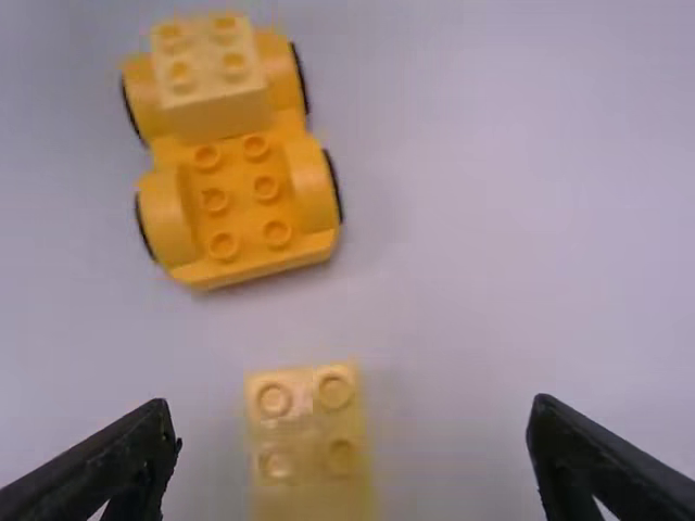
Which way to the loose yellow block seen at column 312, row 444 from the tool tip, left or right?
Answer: left
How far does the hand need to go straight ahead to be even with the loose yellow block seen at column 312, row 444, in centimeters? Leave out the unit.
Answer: 0.7
